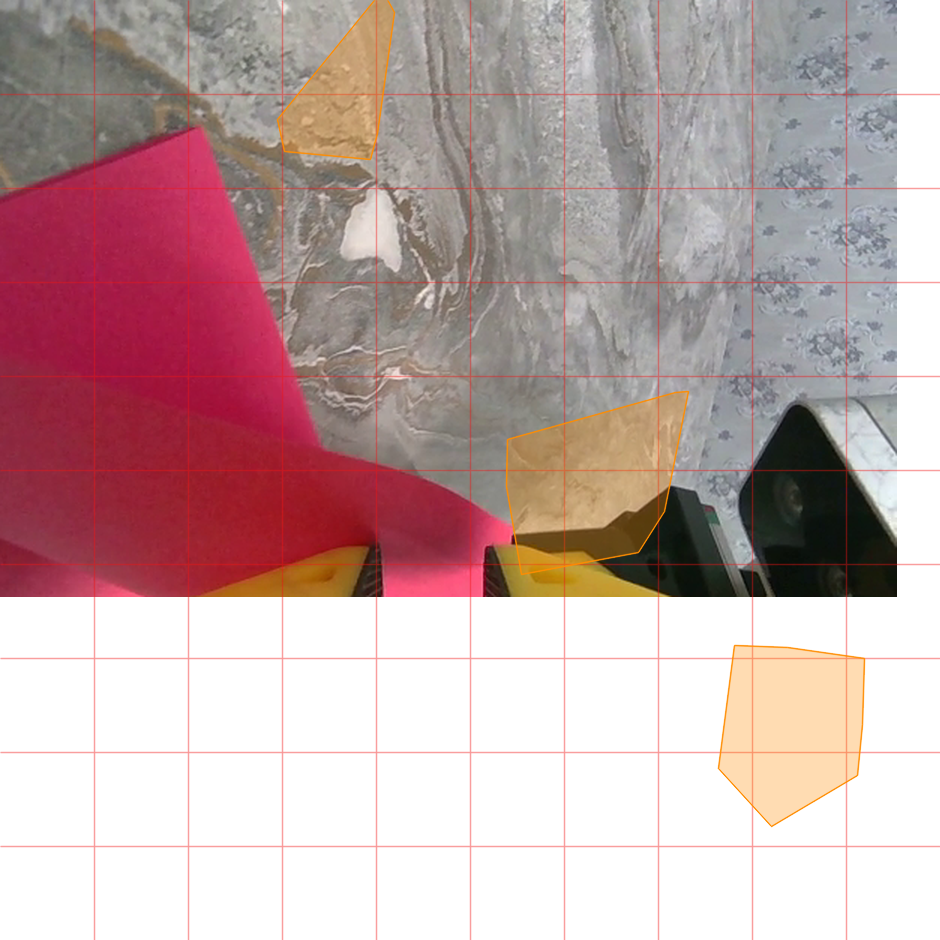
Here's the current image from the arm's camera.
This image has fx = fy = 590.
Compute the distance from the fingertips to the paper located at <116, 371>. The paper located at <116, 371> is 0.058 m away.
